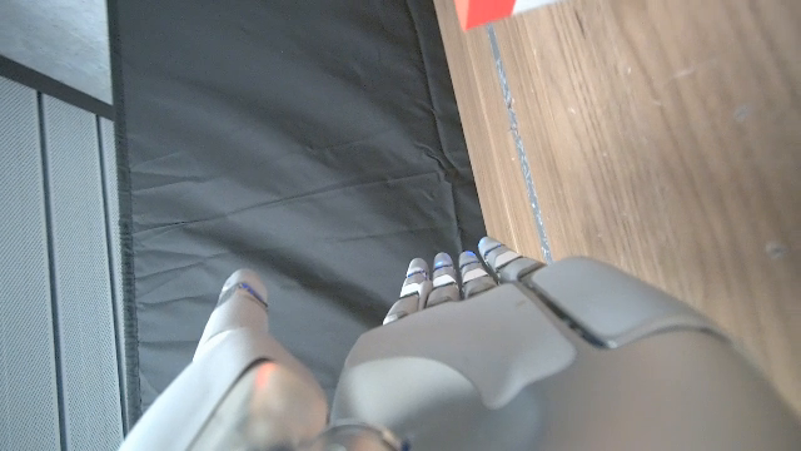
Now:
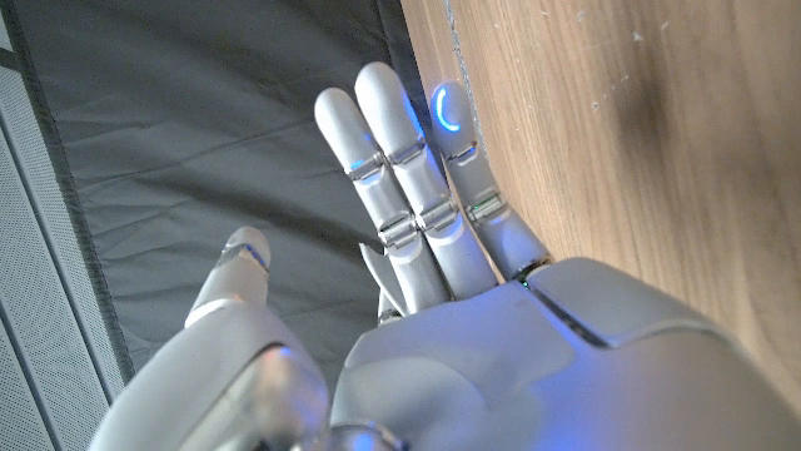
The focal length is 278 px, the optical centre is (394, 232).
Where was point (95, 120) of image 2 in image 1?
[161, 173]
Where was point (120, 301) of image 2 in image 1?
[145, 347]
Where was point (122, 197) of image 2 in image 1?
[168, 243]
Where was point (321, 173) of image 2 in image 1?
[355, 237]
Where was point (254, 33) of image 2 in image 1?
[309, 103]
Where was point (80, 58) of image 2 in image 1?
[161, 120]
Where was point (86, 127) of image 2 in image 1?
[153, 178]
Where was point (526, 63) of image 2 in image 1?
[620, 158]
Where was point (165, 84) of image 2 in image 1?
[225, 144]
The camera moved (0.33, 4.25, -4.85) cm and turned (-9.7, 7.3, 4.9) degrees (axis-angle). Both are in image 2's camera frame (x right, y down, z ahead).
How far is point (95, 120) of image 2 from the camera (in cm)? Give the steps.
Match in image 1: (161, 173)
Lens distortion: small, but non-square pixels can throw off triangulation
Estimated depth ≈ 64.0 cm
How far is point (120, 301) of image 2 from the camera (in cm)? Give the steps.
Match in image 1: (145, 347)
Lens distortion: small, but non-square pixels can throw off triangulation
Estimated depth ≈ 66.9 cm
